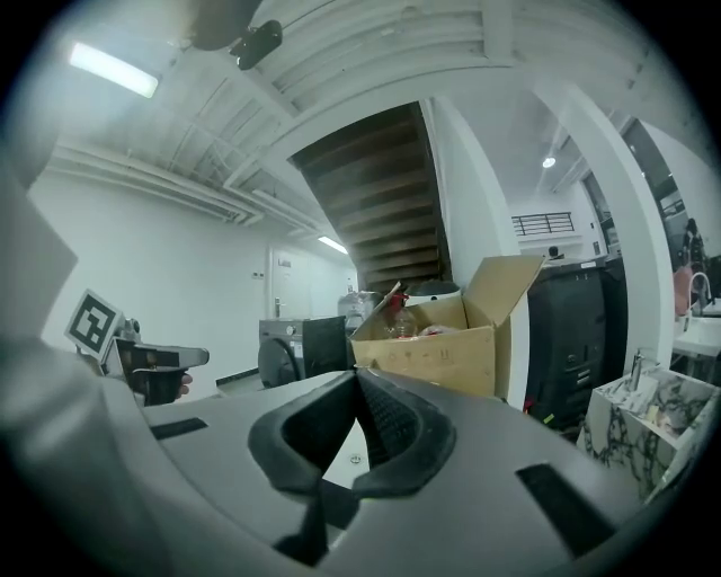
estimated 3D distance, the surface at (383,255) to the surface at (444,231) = 0.89m
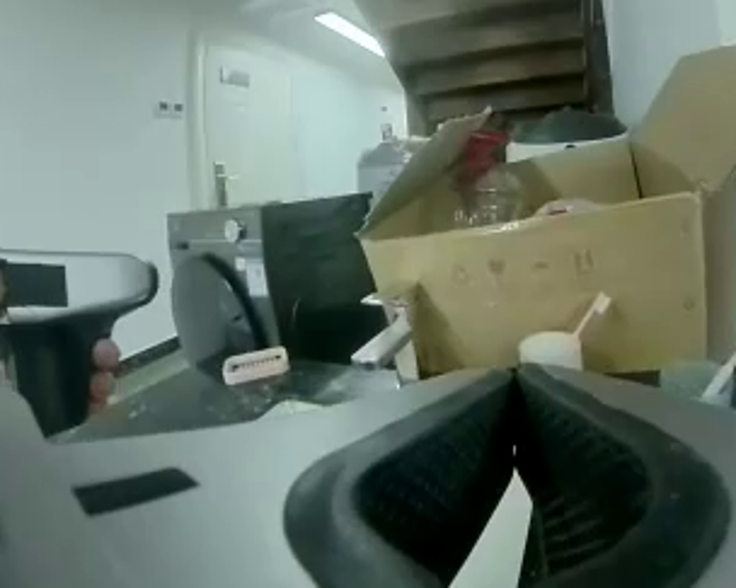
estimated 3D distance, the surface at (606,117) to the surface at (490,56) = 1.13m
